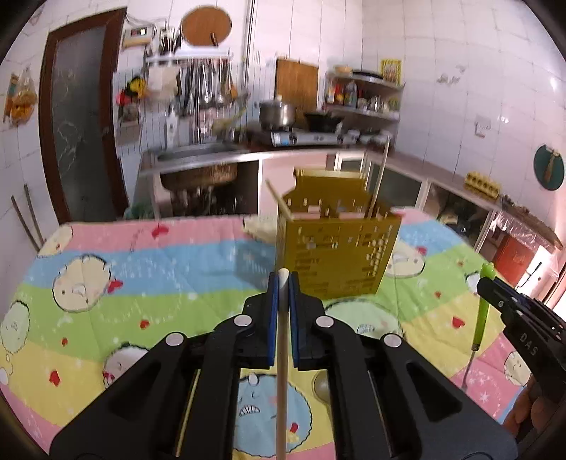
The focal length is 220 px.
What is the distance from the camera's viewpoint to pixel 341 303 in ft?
0.953

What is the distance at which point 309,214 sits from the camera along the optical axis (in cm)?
31.3

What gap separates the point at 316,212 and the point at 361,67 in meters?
2.417

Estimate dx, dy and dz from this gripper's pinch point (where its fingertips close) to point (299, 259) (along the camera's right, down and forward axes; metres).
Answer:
(0.019, 0.005, 0.124)

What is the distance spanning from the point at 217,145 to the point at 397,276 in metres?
1.254

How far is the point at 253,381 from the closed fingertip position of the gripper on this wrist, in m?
0.146

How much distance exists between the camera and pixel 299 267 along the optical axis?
0.857 feet

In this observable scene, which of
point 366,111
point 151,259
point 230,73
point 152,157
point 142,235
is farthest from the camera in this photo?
point 366,111

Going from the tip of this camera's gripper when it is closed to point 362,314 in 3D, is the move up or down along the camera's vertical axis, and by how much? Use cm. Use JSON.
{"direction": "down", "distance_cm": 8.8}

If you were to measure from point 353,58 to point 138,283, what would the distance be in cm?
252.8

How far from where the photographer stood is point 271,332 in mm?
74

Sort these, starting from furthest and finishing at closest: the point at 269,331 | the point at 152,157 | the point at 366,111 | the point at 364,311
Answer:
1. the point at 366,111
2. the point at 152,157
3. the point at 364,311
4. the point at 269,331

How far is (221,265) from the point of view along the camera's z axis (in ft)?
1.109

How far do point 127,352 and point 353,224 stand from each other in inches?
12.48

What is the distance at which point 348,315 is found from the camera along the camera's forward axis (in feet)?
0.885

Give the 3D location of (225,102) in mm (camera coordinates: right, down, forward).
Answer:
(-394, -842, 1299)

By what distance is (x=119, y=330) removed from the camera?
0.204 m

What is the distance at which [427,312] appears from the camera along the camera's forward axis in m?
0.262

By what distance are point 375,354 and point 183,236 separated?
15.82 inches

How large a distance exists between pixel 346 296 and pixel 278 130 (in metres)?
1.214

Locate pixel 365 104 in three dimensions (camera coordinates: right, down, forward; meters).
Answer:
(0.755, -1.106, 1.688)

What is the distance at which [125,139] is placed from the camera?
1092mm

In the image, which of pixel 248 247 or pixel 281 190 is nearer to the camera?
pixel 248 247

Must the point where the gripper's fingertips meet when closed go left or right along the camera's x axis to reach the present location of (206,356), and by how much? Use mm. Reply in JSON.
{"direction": "left", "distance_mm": 24}

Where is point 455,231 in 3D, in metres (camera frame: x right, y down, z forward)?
(1.152, 0.043, 1.123)

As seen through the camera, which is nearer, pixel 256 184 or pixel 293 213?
pixel 293 213

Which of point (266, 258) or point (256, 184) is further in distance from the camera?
point (256, 184)
